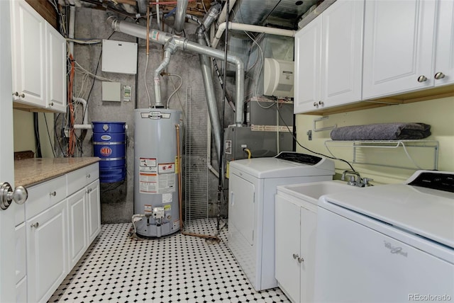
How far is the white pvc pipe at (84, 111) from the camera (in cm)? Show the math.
Edges: (76, 97), (87, 123)
Real size ≈ 37.3 cm
Size in the image = √((87 - 76)² + (123 - 97)²) = 28 px
Focal length ≈ 220 px
Depth = focal length × real size / size in the image = 220 × 37.3 / 28 = 293.1 cm
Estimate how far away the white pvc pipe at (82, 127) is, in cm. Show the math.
Edges: (73, 126), (92, 126)
Real size ≈ 23.9 cm
Size in the image = 92 - 73 = 19 px
Depth = focal length × real size / size in the image = 220 × 23.9 / 19 = 276.7 cm
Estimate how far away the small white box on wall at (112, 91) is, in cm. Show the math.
Edges: (111, 81), (111, 101)
Real size ≈ 26.1 cm
Size in the image = 101 - 81 = 20 px
Depth = focal length × real size / size in the image = 220 × 26.1 / 20 = 287.1 cm
